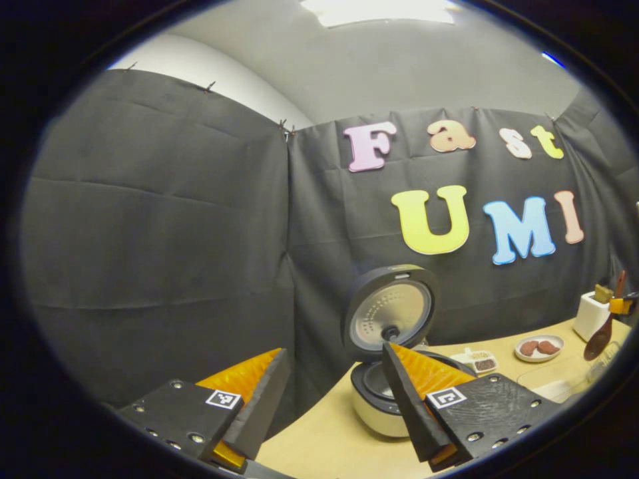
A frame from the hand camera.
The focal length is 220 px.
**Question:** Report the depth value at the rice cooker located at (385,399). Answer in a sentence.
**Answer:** From the look of it, the rice cooker located at (385,399) is 282 mm from the camera.

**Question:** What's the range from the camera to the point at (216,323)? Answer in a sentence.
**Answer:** From the look of it, the point at (216,323) is 655 mm from the camera.

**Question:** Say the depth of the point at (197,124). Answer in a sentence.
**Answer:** The z-distance from the camera to the point at (197,124) is 687 mm.

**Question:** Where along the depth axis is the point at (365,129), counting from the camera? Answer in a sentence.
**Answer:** Measured from the camera, the point at (365,129) is 1072 mm away.

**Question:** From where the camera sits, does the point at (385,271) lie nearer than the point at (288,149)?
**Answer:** yes

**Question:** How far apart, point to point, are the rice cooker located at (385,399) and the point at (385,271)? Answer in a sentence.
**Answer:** Going straight from the rice cooker located at (385,399) to the point at (385,271) covers 300 mm.

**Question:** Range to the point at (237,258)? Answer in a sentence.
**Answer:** In this image, the depth of the point at (237,258) is roughly 813 mm.

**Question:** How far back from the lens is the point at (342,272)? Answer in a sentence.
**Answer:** The point at (342,272) has a depth from the camera of 978 mm.

